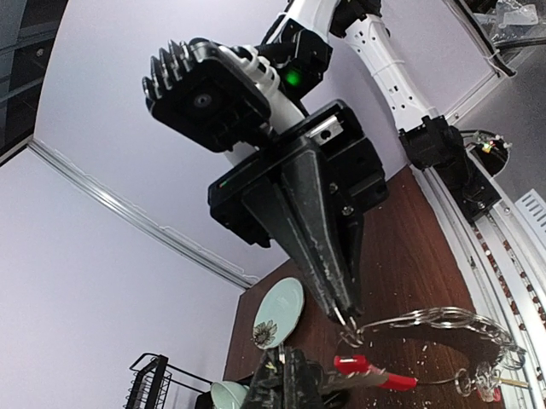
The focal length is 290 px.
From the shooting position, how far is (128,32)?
517mm

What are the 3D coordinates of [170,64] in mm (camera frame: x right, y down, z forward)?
(-40, -53, 89)

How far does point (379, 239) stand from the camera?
565 millimetres

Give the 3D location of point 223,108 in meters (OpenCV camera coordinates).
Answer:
(-0.024, -0.043, 0.110)

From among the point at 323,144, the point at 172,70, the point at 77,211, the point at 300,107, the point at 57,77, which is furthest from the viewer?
the point at 77,211

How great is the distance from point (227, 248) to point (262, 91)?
2.726ft

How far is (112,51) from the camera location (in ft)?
1.786

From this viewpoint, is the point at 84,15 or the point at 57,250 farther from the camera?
the point at 57,250

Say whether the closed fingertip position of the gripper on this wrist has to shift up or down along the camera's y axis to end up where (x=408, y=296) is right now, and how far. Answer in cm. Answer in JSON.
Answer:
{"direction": "down", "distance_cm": 8.3}

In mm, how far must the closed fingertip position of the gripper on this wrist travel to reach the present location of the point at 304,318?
556

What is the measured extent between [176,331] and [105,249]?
1.067 feet

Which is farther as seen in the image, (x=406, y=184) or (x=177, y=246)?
(x=177, y=246)

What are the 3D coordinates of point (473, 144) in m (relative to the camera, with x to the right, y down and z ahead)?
(0.370, -0.131, 0.456)

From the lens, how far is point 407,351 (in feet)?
1.199

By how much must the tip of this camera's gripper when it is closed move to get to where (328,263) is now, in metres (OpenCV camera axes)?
(0.019, -0.031, 0.024)

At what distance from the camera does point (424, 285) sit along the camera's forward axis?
16.09 inches

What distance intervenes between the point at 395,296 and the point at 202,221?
616 mm

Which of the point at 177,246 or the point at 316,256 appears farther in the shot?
the point at 177,246

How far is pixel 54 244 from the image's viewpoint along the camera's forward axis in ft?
2.092

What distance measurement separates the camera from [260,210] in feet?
0.464

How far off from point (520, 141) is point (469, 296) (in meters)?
0.282

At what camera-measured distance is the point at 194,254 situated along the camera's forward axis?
93.9 cm

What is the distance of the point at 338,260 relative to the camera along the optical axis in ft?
0.385

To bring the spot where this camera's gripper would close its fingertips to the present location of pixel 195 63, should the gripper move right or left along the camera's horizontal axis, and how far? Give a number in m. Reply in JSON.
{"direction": "left", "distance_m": 0.030}

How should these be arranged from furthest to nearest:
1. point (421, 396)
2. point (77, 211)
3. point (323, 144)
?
point (77, 211) > point (421, 396) > point (323, 144)

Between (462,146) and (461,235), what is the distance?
5.58 inches

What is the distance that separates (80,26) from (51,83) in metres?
0.206
